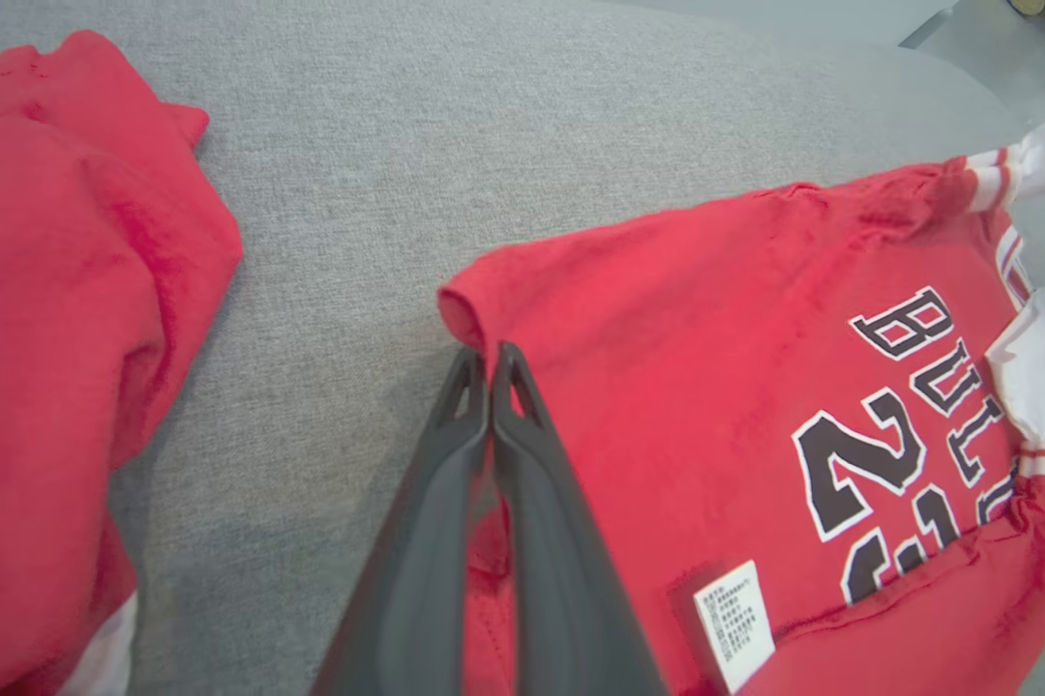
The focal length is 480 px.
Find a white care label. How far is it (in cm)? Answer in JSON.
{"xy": [730, 597], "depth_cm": 14.0}
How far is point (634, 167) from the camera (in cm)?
21.1
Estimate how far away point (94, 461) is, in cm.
8.8
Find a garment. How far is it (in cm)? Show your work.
Position in the image: (756, 332)
Edges: (719, 201), (815, 630)
Size in the image = sqrt((815 - 719)**2 + (630 - 201)**2) = 440 px
Physical size ~ 16.0 cm
Depth = focal length * physical size / size in the image = 480 * 16.0 / 440 = 17.5 cm
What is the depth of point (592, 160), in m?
0.206
